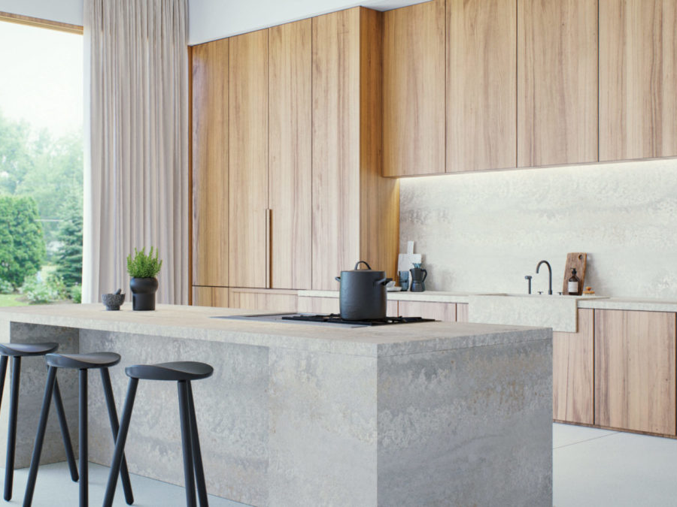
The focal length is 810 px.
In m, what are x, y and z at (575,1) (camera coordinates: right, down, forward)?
(1.47, -1.56, 5.06)

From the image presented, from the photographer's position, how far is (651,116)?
480 centimetres

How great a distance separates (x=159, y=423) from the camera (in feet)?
12.1

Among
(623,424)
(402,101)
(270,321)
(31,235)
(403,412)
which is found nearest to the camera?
(403,412)

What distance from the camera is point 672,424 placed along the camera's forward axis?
4.55 metres

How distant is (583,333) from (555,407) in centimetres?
52

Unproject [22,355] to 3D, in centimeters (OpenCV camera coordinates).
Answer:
(-138, 45, 348)

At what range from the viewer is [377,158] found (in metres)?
6.05

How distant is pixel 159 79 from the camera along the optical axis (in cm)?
689

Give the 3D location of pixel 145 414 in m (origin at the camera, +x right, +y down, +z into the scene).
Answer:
(-0.90, 0.76, 3.75)

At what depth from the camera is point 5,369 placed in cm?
363

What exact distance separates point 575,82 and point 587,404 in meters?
1.98

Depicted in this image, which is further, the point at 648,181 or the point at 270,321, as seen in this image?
the point at 648,181

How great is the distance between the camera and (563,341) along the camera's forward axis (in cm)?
496

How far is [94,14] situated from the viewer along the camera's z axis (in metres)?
6.54

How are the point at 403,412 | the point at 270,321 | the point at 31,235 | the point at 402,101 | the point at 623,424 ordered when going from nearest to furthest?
the point at 403,412 < the point at 270,321 < the point at 623,424 < the point at 402,101 < the point at 31,235

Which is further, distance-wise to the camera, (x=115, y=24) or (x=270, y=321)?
(x=115, y=24)

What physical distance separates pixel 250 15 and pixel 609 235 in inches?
131

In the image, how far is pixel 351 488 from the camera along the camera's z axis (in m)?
2.35

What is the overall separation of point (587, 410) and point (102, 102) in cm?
439

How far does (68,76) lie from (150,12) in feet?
11.5

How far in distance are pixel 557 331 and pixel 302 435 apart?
2866 millimetres

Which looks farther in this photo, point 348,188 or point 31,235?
point 31,235
